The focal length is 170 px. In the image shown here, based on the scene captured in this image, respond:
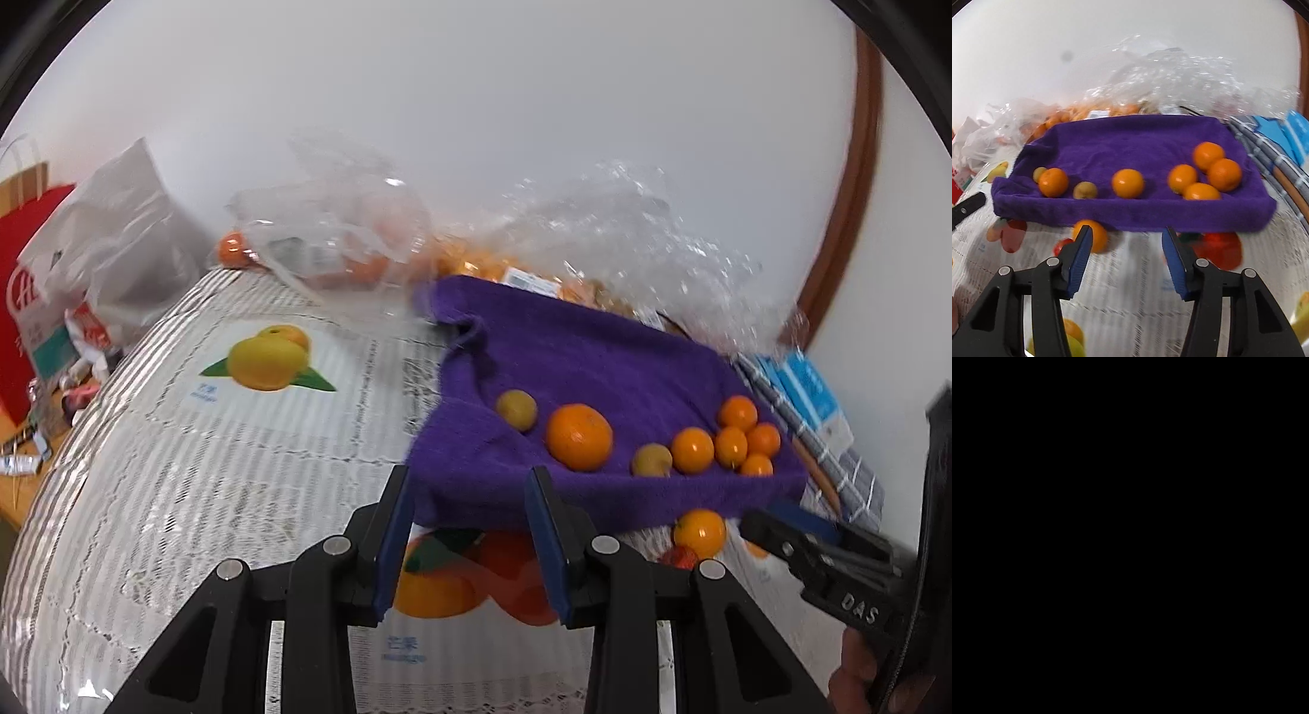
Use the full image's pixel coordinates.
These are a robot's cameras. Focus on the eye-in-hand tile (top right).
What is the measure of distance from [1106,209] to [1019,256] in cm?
12.2

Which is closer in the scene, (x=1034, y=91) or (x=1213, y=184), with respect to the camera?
(x=1213, y=184)

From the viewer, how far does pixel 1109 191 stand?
0.207 meters

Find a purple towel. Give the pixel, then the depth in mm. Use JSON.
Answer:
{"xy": [1132, 143], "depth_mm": 288}

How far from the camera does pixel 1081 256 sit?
0.284 ft

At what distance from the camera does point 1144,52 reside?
0.335 meters

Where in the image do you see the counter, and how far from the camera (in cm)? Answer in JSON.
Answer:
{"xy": [1137, 277], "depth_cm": 13.0}

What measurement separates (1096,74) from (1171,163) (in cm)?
32.6

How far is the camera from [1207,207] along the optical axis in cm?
14.0

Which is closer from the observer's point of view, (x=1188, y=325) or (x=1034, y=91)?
(x=1188, y=325)

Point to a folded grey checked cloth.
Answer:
(1294, 189)

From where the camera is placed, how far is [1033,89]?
1.328ft

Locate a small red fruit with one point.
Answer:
(1062,245)

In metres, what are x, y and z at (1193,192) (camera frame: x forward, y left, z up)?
(0.159, -0.063, -0.014)

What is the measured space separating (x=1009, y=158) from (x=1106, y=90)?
0.937 ft

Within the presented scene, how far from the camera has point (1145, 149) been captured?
270 mm

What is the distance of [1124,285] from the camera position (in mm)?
126

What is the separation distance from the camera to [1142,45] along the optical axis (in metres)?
0.324

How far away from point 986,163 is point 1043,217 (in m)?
0.346

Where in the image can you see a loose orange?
(1096, 236)

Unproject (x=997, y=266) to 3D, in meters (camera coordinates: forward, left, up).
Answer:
(0.135, 0.160, -0.103)

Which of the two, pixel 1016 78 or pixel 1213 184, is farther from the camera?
pixel 1016 78
